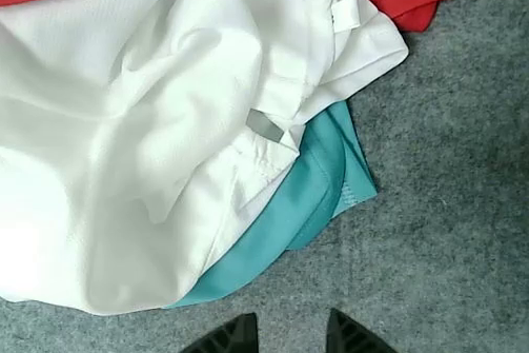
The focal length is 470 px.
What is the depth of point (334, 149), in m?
0.249
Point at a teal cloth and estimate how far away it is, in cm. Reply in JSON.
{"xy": [328, 181], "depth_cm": 24.3}
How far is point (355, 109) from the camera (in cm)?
26.4
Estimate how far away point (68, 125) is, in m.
0.197
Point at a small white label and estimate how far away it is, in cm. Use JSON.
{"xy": [344, 11], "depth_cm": 22.4}
